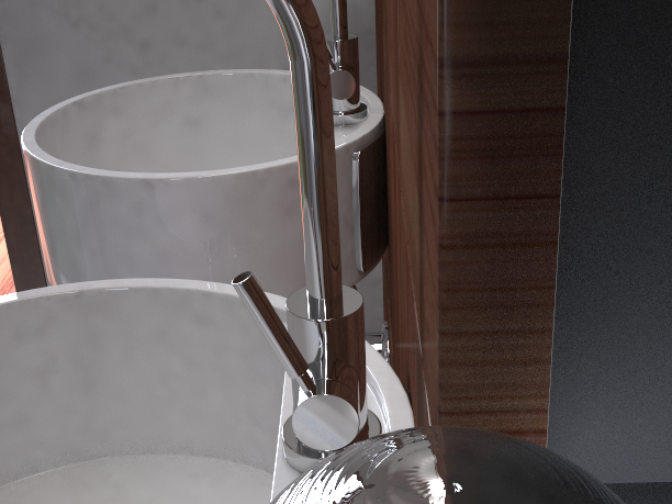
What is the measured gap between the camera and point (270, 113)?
1.32m

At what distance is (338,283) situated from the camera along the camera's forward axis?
0.51 m

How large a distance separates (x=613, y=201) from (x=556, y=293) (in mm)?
38

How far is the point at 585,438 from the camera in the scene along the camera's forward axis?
0.36 metres

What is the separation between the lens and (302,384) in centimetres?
48

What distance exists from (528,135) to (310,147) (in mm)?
178

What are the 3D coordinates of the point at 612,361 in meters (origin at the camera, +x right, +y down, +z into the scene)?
(0.10, 0.04, 0.35)

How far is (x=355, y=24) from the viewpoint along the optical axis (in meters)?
1.55

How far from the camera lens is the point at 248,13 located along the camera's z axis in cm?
155

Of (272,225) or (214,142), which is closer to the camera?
(272,225)

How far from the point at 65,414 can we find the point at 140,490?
0.28ft

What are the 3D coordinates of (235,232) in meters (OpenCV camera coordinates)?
(-0.10, -0.02, 0.97)

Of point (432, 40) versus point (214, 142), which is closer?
point (432, 40)

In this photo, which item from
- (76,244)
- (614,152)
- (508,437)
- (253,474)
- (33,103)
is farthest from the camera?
(33,103)

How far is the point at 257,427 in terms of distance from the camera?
755mm

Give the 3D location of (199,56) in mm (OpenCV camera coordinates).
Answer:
(-221, -316, 1576)

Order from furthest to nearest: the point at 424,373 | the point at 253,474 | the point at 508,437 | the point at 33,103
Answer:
the point at 33,103 → the point at 253,474 → the point at 424,373 → the point at 508,437

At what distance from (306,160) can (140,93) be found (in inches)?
33.9

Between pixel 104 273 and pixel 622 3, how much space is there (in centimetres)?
79

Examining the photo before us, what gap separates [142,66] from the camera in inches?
62.4

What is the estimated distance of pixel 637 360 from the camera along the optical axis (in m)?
0.35

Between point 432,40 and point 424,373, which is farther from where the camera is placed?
point 424,373

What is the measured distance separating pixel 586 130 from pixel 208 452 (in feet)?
1.80
